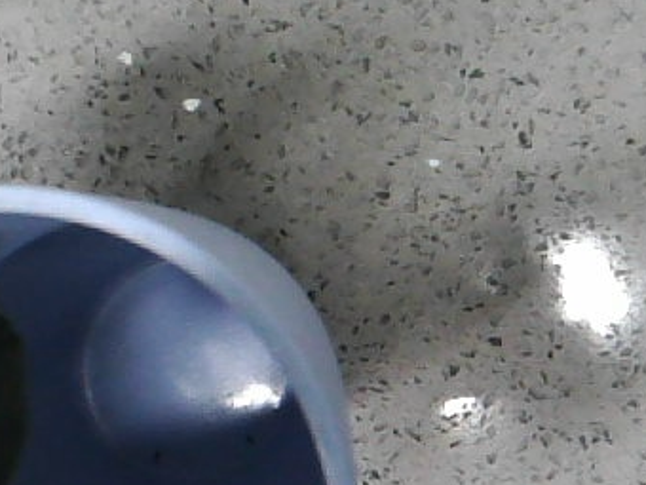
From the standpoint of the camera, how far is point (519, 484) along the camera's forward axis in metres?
0.20

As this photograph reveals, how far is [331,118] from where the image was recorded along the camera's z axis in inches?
8.01

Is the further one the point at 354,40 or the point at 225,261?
the point at 354,40

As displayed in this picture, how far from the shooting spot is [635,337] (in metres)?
0.20

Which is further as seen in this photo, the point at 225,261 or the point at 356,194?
the point at 356,194

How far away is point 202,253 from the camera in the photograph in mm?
101

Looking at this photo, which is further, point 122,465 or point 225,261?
point 122,465

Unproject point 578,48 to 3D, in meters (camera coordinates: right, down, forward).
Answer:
(0.056, -0.042, 0.199)

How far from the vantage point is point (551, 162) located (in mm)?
201

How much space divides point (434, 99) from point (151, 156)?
64 millimetres

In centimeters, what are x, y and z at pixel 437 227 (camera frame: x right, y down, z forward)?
(2.5, -0.3, 20.3)

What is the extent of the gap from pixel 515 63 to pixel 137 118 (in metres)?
0.08

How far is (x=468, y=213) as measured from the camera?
0.20 meters

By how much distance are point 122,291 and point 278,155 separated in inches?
1.78

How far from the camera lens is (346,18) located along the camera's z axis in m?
0.20

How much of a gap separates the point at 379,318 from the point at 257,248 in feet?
0.10

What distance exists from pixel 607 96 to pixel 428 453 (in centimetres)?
8.7

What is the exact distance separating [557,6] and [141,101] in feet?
0.31

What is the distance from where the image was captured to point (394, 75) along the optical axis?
20.2 centimetres

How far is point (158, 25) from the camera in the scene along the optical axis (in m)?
0.20

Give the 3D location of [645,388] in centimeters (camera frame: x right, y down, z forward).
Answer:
(6.9, 3.1, 20.1)
